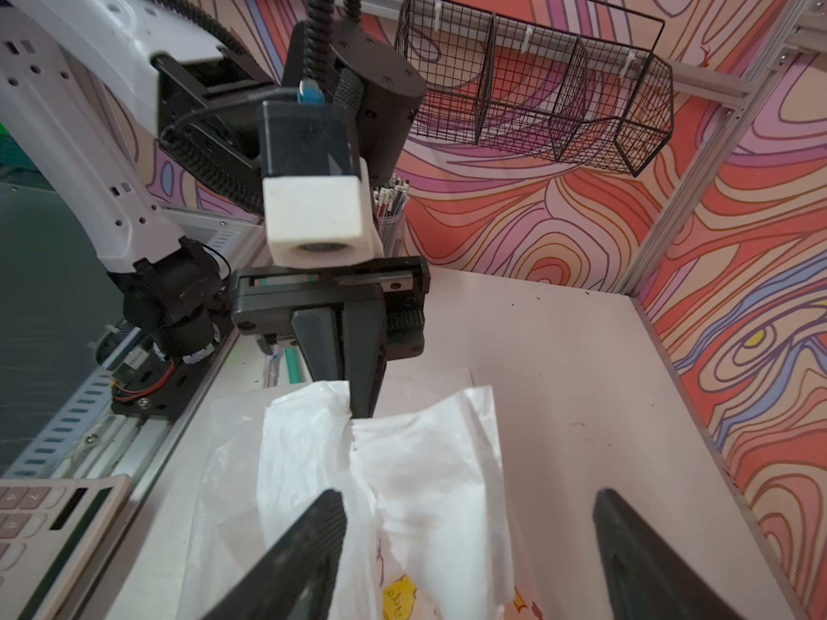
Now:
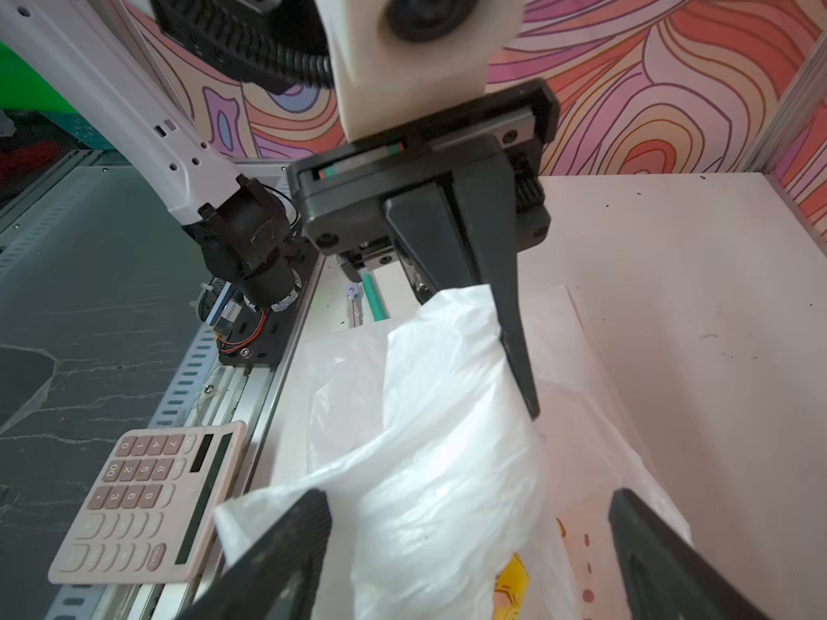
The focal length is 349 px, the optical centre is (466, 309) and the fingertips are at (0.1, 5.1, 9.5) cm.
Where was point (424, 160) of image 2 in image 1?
[328, 290]
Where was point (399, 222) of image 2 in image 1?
[299, 328]
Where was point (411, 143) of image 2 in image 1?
[324, 276]
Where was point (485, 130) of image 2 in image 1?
[377, 279]
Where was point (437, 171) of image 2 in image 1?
[334, 300]
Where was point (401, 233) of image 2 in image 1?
[298, 335]
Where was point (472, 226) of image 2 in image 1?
[348, 341]
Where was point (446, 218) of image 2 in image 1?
[331, 333]
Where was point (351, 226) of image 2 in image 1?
[266, 321]
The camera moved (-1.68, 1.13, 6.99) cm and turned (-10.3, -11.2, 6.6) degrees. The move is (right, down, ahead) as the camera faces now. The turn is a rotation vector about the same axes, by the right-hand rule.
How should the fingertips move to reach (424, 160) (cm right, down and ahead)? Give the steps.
In image 1: (328, 290)
Lens distortion: small, but non-square pixels can throw off triangulation
Estimated depth ≈ 11.8 cm
Right of the camera ≈ -1.4 cm
Down from the camera ≈ -4.7 cm
Offset = (right, down, depth) − fingertips = (-1.4, -4.7, 11.8) − (0.1, 5.1, 9.5) = (-1.5, -9.8, 2.3) cm
Would closing now pinch that exact spot? no
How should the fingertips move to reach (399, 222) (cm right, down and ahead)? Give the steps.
In image 1: (299, 328)
Lens distortion: small, but non-square pixels can throw off triangulation
Estimated depth ≈ 11.4 cm
Right of the camera ≈ -2.2 cm
Down from the camera ≈ -2.6 cm
Offset = (right, down, depth) − fingertips = (-2.2, -2.6, 11.4) − (0.1, 5.1, 9.5) = (-2.3, -7.7, 1.9) cm
Would closing now pinch that exact spot? no
